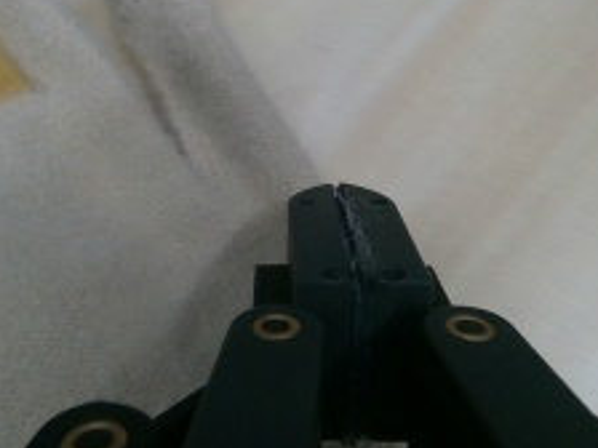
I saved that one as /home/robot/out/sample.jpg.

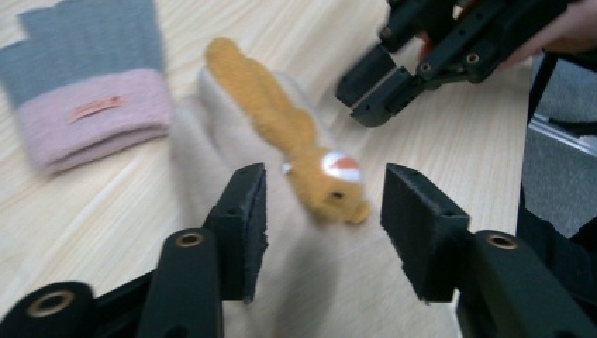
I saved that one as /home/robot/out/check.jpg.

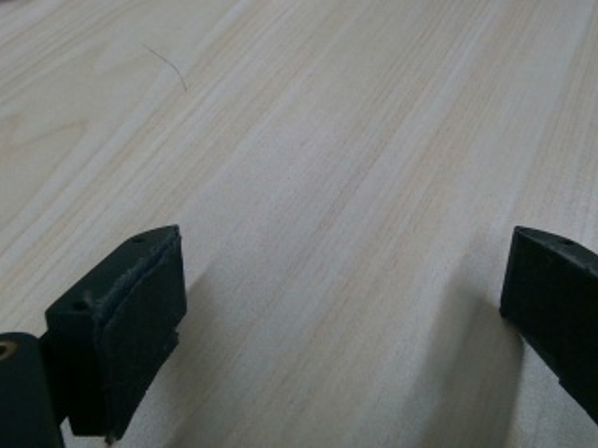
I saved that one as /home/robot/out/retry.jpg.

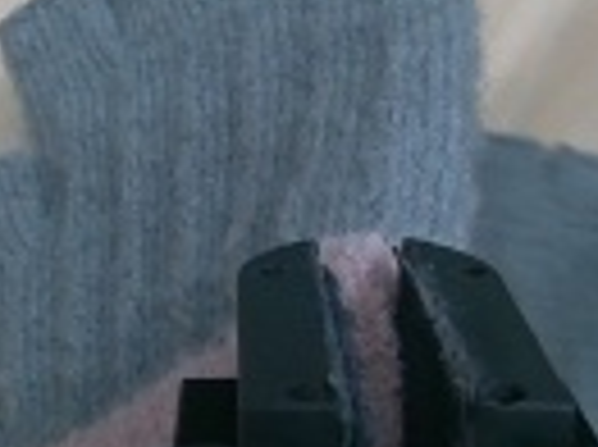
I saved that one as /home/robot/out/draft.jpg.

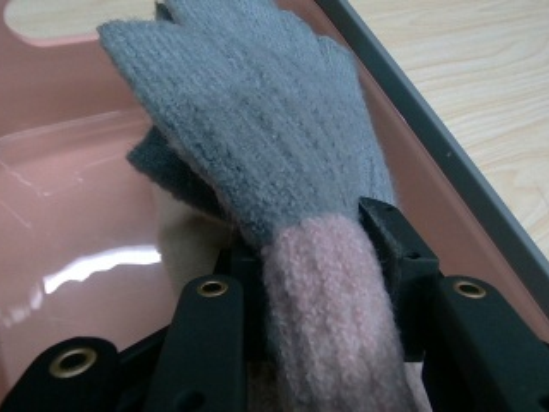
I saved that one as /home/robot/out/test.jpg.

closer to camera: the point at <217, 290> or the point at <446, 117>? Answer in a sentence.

Comparing the point at <217, 290> and the point at <446, 117>, the smaller distance from the camera belongs to the point at <217, 290>.

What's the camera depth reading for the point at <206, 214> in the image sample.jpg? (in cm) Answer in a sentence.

The z-distance from the camera to the point at <206, 214> in the image sample.jpg is 9.9 cm.

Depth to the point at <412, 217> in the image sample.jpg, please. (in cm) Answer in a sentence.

The estimated depth of the point at <412, 217> in the image sample.jpg from the camera is 12.0 cm.

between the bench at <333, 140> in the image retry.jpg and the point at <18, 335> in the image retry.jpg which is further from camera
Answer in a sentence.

Of the pair the bench at <333, 140> in the image retry.jpg and the point at <18, 335> in the image retry.jpg, the one farther out is the bench at <333, 140> in the image retry.jpg.

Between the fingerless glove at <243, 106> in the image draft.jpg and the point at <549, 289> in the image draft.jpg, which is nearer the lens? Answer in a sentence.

Checking the point at <549, 289> in the image draft.jpg against the fingerless glove at <243, 106> in the image draft.jpg, the one with less depth is the fingerless glove at <243, 106> in the image draft.jpg.

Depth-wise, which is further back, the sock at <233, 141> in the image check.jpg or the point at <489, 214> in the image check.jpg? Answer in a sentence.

For the sock at <233, 141> in the image check.jpg versus the point at <489, 214> in the image check.jpg, the deeper object is the point at <489, 214> in the image check.jpg.

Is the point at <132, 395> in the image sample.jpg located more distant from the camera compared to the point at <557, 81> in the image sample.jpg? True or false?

false

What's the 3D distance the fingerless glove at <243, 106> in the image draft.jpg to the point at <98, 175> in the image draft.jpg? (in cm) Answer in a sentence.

The point at <98, 175> in the image draft.jpg lies at a distance from the fingerless glove at <243, 106> in the image draft.jpg of about 3.1 cm.

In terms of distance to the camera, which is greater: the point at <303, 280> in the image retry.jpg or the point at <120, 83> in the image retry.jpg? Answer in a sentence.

Of the point at <303, 280> in the image retry.jpg and the point at <120, 83> in the image retry.jpg, the one with the larger depth is the point at <120, 83> in the image retry.jpg.

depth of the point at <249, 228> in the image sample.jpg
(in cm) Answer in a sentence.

The camera's distance to the point at <249, 228> in the image sample.jpg comes out to 9.9 cm.

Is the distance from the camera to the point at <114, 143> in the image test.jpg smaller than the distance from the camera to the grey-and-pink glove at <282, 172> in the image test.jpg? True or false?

false

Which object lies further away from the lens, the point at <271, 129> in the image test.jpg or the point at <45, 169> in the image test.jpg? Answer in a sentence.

For the point at <271, 129> in the image test.jpg versus the point at <45, 169> in the image test.jpg, the deeper object is the point at <45, 169> in the image test.jpg.

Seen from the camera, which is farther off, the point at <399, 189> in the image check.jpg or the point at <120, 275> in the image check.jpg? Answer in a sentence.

In terms of distance to the camera, between the point at <399, 189> in the image check.jpg and the point at <120, 275> in the image check.jpg the larger belongs to the point at <120, 275> in the image check.jpg.

